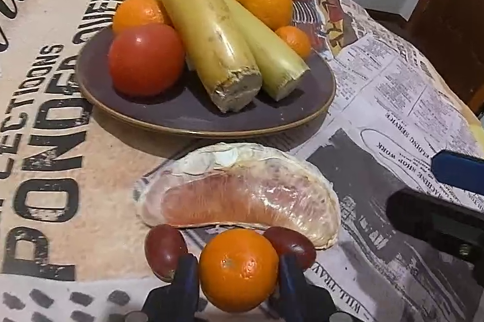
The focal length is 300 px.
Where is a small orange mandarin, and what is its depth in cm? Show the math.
Position in the image: (238, 262)
Edges: (238, 228), (238, 312)
Apparent size = 312 − 228 = 84 px
True size ≈ 3.5 cm
Depth = focal length × true size ÷ apparent size = 300 × 3.5 ÷ 84 = 12.5 cm
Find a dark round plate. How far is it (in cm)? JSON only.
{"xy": [180, 110], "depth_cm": 18.4}
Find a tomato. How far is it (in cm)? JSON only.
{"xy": [145, 55], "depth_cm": 16.0}
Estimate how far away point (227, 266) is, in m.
0.11
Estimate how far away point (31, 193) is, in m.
0.14
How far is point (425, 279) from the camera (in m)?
0.16
